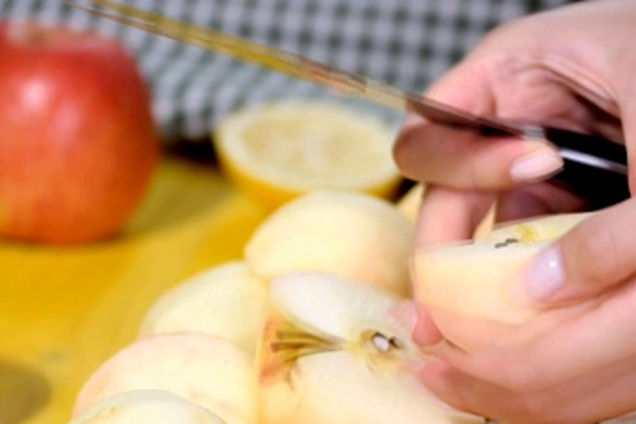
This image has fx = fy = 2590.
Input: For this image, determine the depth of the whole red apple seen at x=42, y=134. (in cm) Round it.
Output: Somewhere near 91 centimetres.
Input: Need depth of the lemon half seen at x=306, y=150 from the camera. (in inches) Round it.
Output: It's about 38 inches away.
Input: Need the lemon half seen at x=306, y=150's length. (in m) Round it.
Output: It's 0.06 metres long.
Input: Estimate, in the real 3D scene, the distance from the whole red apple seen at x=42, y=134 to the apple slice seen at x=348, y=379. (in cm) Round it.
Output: About 23 centimetres apart.
